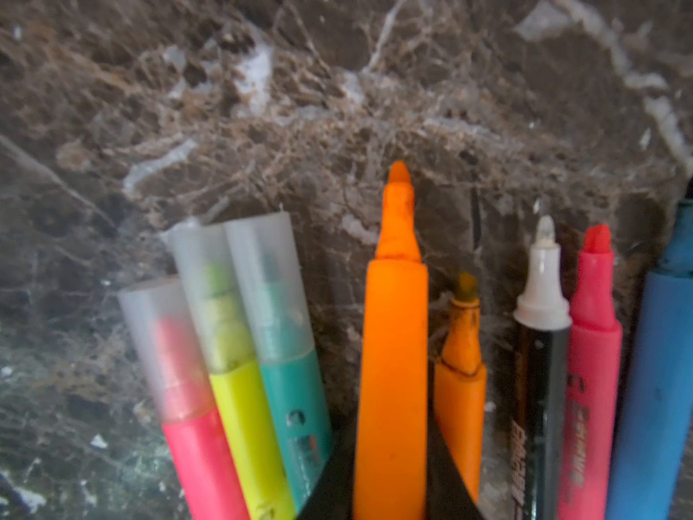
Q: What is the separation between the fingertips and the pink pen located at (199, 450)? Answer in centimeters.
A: 5.5 centimetres in a straight line.
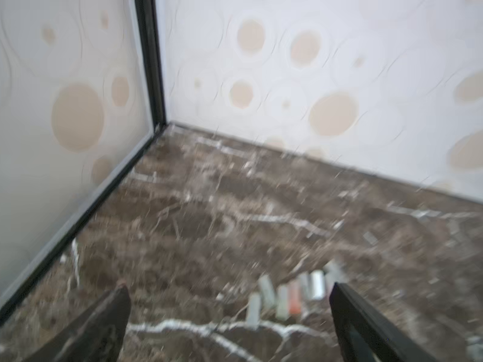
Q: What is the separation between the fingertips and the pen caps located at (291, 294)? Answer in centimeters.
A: 22.9 centimetres in a straight line.
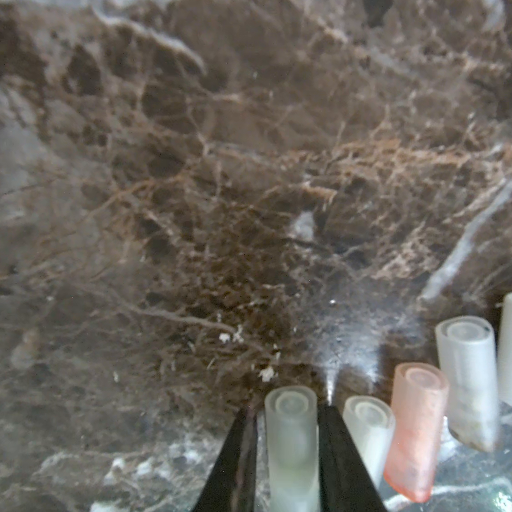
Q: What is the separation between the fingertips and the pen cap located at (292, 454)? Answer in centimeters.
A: 0.8 centimetres in a straight line.
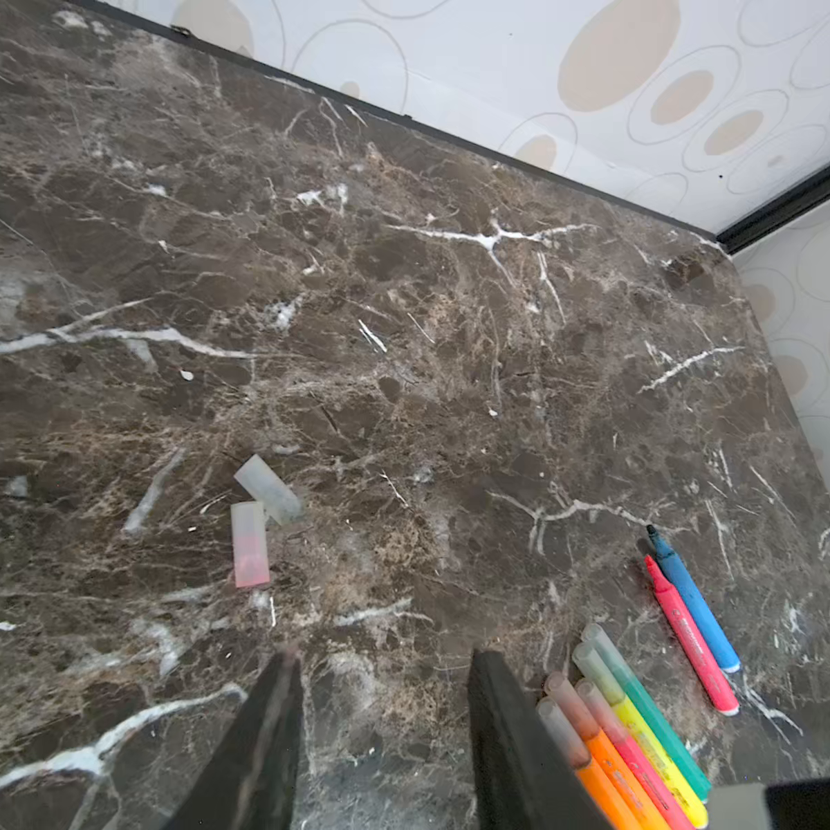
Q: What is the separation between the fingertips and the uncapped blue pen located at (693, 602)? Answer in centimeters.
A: 37.2 centimetres in a straight line.
